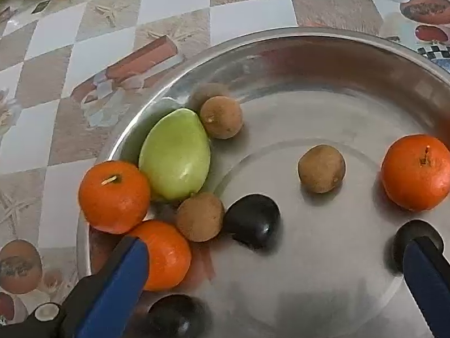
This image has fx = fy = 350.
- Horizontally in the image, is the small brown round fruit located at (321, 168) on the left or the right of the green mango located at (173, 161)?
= right
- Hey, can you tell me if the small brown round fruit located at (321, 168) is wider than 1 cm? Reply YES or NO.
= YES
